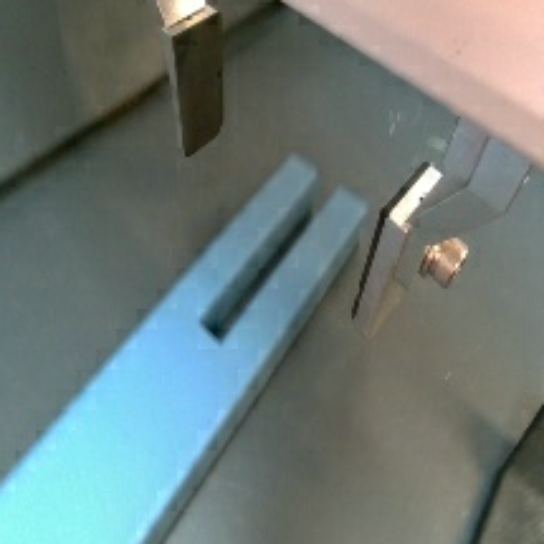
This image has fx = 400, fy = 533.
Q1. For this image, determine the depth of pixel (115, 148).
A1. 19.8 cm

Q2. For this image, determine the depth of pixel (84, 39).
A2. 19.2 cm

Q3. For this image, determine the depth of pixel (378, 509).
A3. 12.3 cm

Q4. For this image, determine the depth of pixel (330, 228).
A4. 15.9 cm

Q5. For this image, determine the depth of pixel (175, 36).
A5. 11.8 cm

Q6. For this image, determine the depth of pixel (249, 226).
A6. 15.6 cm

